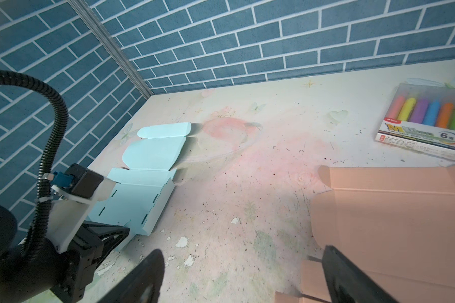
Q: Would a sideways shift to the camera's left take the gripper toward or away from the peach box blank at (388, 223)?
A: away from
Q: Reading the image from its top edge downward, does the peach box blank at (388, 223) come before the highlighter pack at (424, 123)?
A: no
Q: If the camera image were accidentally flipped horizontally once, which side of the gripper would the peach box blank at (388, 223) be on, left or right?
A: left
